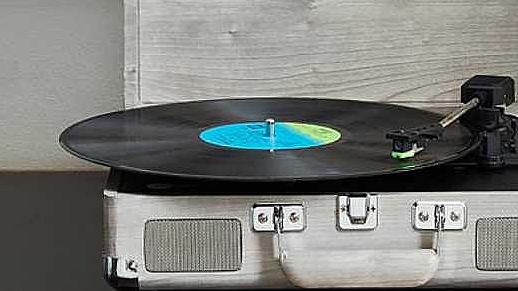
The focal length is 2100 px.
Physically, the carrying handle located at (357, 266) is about 0.11 m in length.
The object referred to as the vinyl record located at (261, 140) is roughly 0.30 m long.
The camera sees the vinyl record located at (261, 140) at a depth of 1.52 m.
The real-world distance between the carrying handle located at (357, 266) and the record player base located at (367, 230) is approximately 0.03 m.
